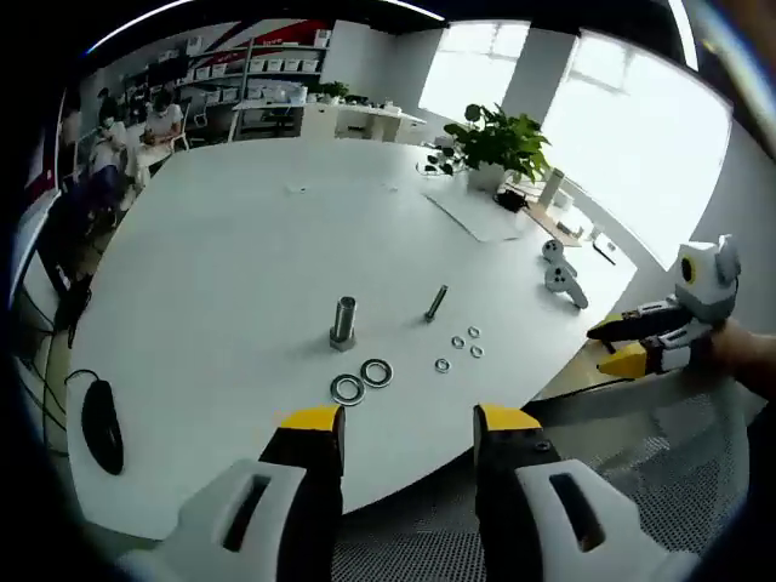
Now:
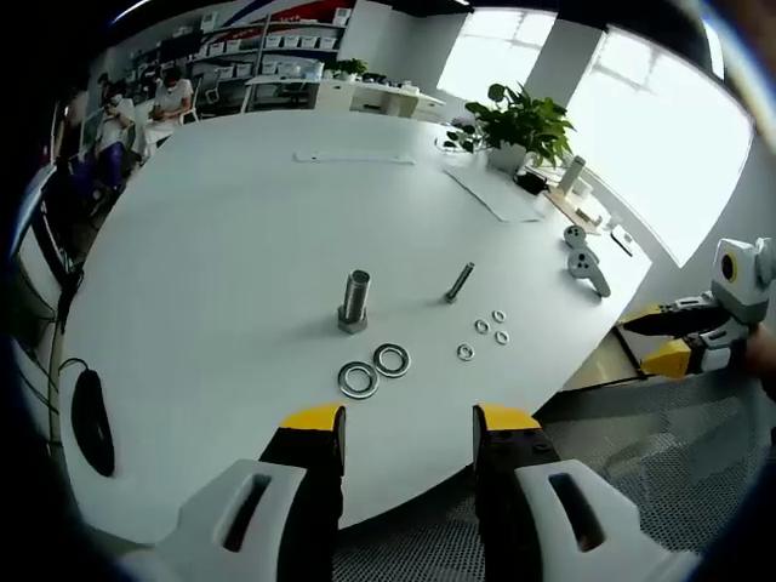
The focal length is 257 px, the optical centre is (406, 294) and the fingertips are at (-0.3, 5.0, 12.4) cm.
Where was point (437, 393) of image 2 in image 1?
[418, 401]
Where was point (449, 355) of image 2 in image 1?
[428, 368]
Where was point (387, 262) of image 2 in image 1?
[371, 287]
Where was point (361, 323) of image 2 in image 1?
[350, 341]
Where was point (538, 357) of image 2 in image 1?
[512, 367]
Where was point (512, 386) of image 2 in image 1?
[486, 394]
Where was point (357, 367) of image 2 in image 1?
[346, 379]
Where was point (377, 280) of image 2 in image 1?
[363, 303]
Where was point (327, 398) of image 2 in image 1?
[323, 403]
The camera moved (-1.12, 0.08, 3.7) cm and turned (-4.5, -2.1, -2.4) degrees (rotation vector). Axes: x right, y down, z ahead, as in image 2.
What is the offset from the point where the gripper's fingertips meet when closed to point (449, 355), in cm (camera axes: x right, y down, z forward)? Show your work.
Same point in image 1: (428, 368)
Lens distortion: small
Without the rotation = (428, 368) rotated by (4.5, 2.1, 2.4) degrees = (434, 348)
Shift in x = 434 − 449 = -15 px
Pixels from centre = 434 − 406 = 28 px
Depth = (focal length × move right − pixels from centre × move ahead) ÷ shift = (257 × (-1.12) − 28 × 3.7) ÷ (-15) = (-287.84 − 103.6) ÷ (-15) = -391.44 ÷ (-15) = 26.1 cm
Right of the camera ≈ 4.5 cm
Down from the camera ≈ 6.4 cm
Offset = (right, down, depth) − fingertips = (4.5, 6.4, 26.1) − (-0.3, 5.0, 12.4) = (4.8, 1.4, 13.7) cm
If I closed now, would that point be between the fingertips? no
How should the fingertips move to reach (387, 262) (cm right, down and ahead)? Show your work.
Same point in image 1: (371, 287)
Lens distortion: small
Without the rotation = (371, 287) rotated by (4.5, 2.1, 2.4) degrees = (381, 266)
Shift in x = 381 − 387 = -6 px, too small to triangulate
Depth ≈ 32.9 cm
Right of the camera = (x − centre x) × depth ÷ focal length = (387 − 406) × 32.9 ÷ 257 = -2.4 cm
Down from the camera = (y − centre y) × depth ÷ focal length = (262 − 294) × 32.9 ÷ 257 = -4.1 cm
Offset = (right, down, depth) − fingertips = (-2.4, -4.1, 32.9) − (-0.3, 5.0, 12.4) = (-2.1, -9.1, 20.5) cm
If I closed now, would that point be between the fingertips? no
